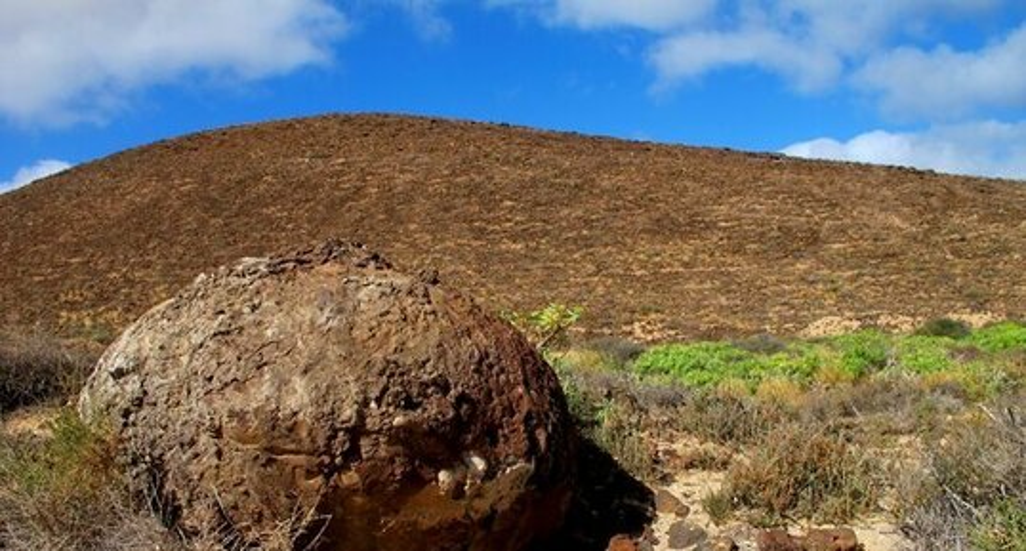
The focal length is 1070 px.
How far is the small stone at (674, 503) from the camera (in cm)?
545.3
